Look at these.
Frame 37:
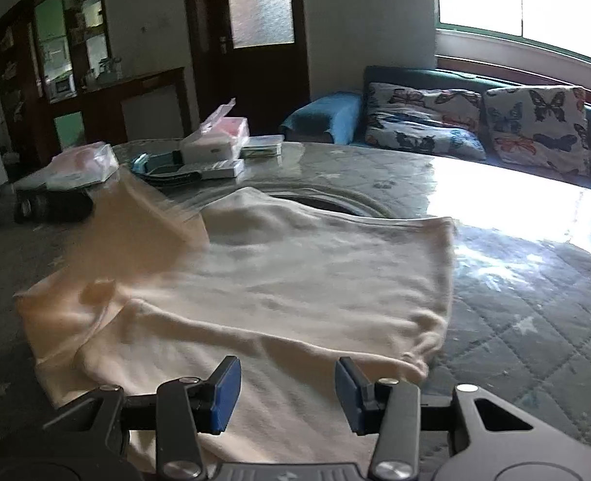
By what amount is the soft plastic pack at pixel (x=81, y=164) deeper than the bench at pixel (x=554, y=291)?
28.3cm.
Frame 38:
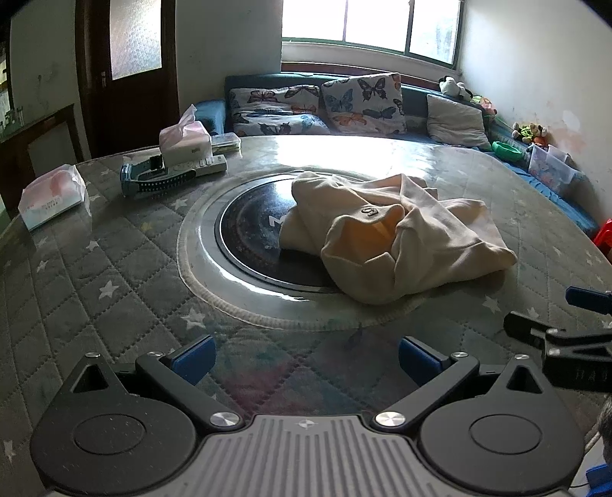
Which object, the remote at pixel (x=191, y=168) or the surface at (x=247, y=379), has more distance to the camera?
The remote at pixel (x=191, y=168).
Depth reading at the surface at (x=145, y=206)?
35.0cm.
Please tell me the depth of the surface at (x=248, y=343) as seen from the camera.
20.7cm.
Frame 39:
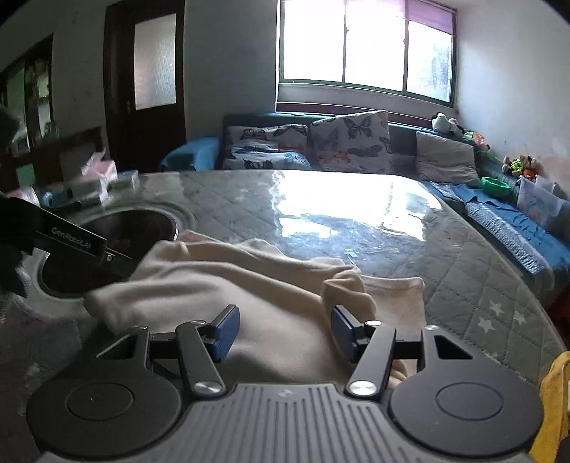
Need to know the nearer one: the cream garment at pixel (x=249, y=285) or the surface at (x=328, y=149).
The cream garment at pixel (x=249, y=285).
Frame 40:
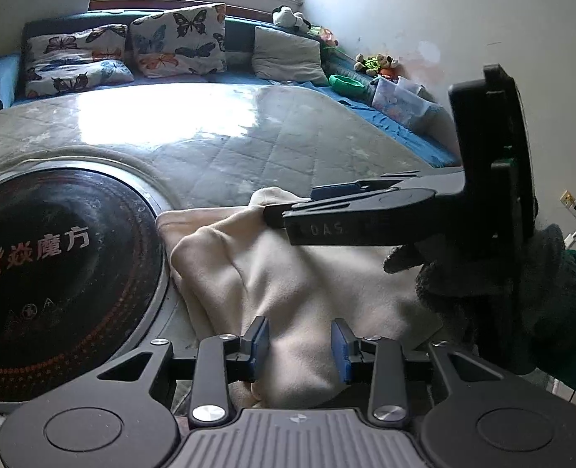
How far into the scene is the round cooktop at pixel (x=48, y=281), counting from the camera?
16.4cm.
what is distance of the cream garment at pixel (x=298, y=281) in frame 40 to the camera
18.3cm.
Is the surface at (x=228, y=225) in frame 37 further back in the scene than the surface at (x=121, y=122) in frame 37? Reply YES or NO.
NO.
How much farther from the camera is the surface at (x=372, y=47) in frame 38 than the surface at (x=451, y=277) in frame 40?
208.0cm.
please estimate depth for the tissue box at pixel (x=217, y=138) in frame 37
55.0cm.
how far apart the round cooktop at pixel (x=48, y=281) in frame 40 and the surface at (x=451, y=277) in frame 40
25.7cm.
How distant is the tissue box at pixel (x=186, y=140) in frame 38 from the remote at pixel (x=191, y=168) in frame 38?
6.2cm.
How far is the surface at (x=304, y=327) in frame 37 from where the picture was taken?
25.8cm.
